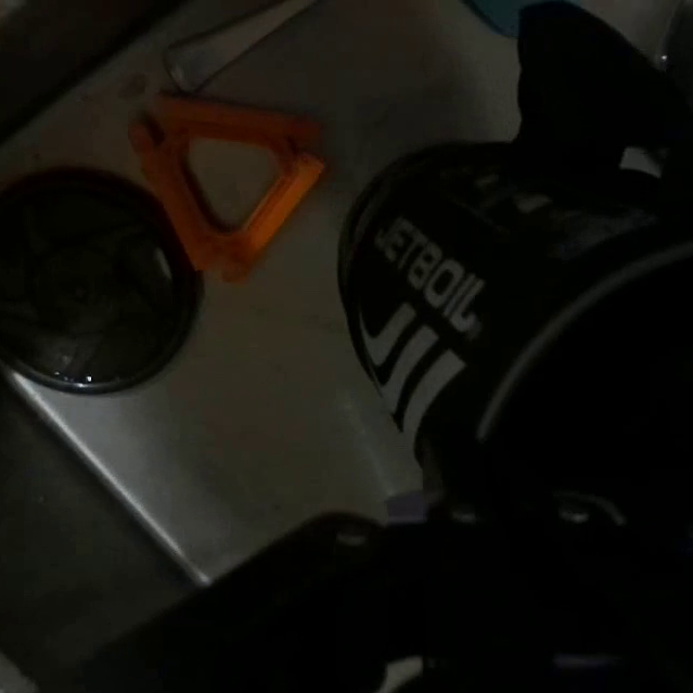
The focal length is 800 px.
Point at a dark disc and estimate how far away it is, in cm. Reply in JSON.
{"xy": [80, 289], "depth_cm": 38.2}
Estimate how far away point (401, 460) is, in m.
0.434
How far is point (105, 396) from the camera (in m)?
0.412
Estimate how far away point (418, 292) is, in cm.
19.2
